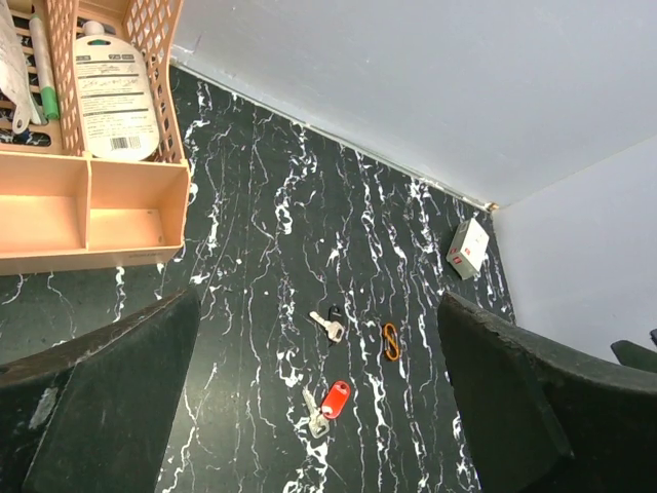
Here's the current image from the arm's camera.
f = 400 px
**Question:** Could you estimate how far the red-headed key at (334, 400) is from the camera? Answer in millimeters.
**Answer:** About 468 millimetres.

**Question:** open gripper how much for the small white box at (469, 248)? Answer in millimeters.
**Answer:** About 68 millimetres.

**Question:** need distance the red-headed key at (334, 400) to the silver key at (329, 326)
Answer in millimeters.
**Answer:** About 88 millimetres.

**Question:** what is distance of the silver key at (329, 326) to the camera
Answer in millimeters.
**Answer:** About 506 millimetres.

